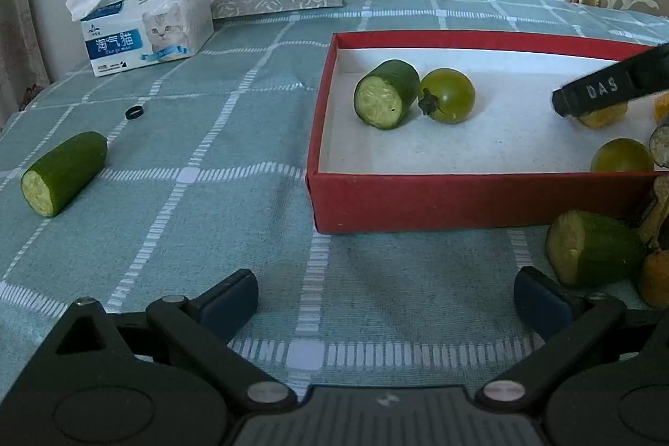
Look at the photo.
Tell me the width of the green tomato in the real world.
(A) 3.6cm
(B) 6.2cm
A
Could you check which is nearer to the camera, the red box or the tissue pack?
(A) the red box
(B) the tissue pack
A
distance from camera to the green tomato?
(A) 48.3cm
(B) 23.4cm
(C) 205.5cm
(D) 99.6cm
B
